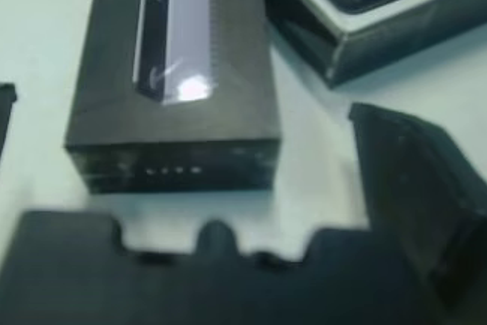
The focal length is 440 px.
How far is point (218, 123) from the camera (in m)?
0.105
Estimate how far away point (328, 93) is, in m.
0.135
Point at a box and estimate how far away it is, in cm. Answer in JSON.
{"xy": [174, 98], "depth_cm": 11.1}
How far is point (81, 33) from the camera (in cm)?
16.7
